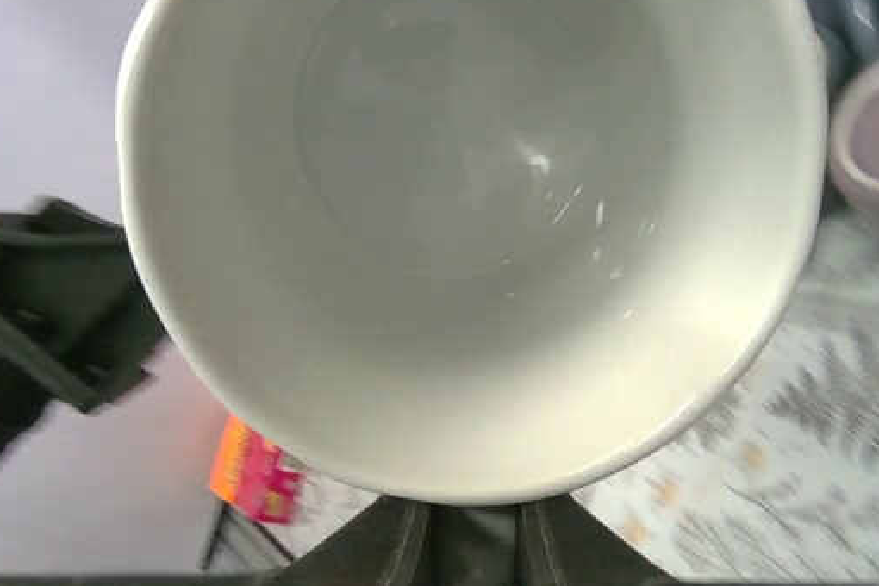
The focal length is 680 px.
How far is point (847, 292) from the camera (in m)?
0.383
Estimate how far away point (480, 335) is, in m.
0.133
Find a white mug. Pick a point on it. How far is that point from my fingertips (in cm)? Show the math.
Where the fingertips would meet: at (480, 456), depth: about 14.9 cm
White mug: at (469, 211), depth: about 14.3 cm
Forward = object depth - fingertip depth = 14.3 - 14.9 = -0.6 cm
Right of the fingertips: about -0.2 cm
Down from the fingertips: about -5.3 cm
Distance = sqrt(forward^2 + right^2 + down^2) = sqrt((-0.6)^2 + (-0.2)^2 + (-5.3)^2) = 5.3 cm
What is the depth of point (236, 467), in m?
0.789
